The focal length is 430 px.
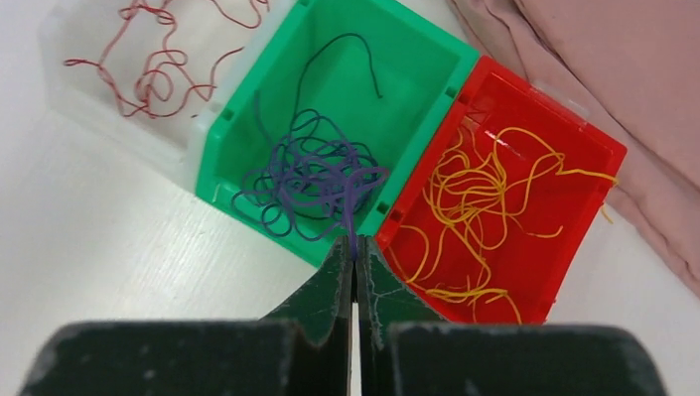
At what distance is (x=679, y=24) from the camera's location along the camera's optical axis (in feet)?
1.140

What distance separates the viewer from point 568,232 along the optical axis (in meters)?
0.278

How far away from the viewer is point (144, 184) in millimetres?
333

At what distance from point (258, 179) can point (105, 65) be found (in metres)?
0.138

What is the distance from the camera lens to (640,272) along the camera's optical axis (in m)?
0.356

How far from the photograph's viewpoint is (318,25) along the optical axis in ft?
0.988

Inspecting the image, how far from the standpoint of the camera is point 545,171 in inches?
12.64

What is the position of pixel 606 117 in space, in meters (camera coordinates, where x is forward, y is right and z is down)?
(0.345, 0.211, -0.066)

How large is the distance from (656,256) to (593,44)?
0.188m

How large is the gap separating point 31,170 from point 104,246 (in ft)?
0.264

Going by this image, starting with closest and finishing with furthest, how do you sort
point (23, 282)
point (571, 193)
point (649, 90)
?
point (571, 193)
point (23, 282)
point (649, 90)

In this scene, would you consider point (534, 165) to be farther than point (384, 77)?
No

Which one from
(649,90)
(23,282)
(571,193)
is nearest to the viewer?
(571,193)

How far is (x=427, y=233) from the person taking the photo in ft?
1.050

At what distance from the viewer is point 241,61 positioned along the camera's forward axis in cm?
26.9

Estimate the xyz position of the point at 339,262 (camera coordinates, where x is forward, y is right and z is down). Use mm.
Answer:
(113, -3, 17)

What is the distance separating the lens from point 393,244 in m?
0.315

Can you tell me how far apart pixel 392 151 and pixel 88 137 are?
23.6cm

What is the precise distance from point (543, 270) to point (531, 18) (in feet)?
0.654

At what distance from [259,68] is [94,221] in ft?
0.589

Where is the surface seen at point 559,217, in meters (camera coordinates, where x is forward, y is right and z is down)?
(0.292, 0.145, 0.014)

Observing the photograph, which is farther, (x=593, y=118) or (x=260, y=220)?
(x=593, y=118)

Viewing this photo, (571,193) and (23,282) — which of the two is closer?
(571,193)
